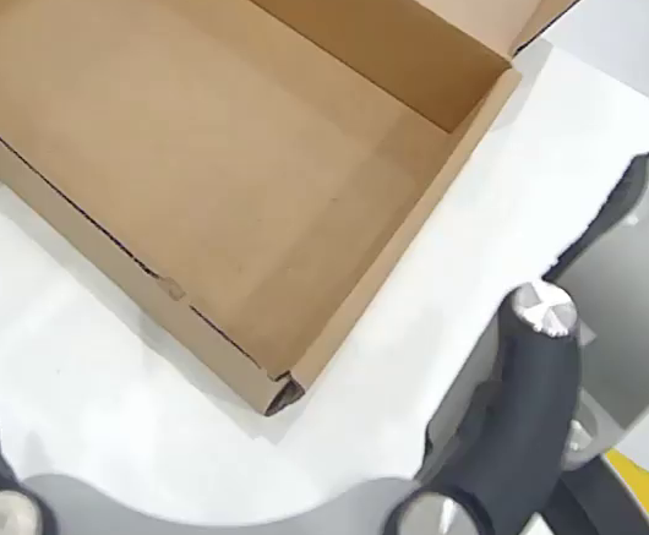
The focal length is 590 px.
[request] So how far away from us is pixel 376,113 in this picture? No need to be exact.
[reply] Approximately 36 cm
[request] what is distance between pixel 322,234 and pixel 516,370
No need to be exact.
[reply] Approximately 24 cm
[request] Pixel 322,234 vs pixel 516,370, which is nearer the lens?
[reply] Pixel 516,370
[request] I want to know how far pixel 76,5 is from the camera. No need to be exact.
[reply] Approximately 34 cm
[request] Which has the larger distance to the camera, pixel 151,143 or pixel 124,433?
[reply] Pixel 151,143
